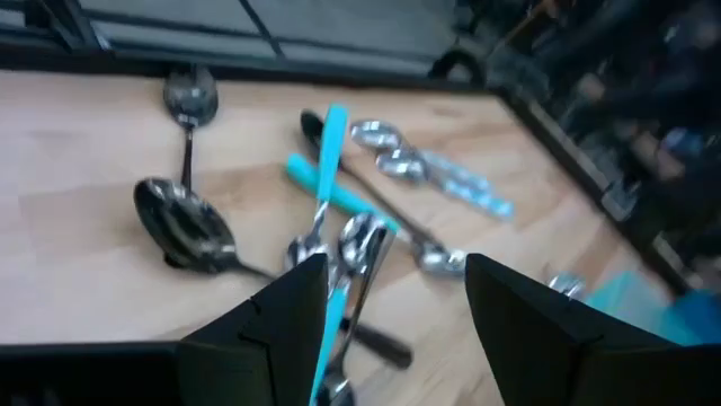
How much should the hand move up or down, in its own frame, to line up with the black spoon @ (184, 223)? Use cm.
2.2 down
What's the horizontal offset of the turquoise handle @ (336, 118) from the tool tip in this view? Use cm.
3.6 to the left
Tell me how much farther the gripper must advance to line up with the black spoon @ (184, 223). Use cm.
8.9
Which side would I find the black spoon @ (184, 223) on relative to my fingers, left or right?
left
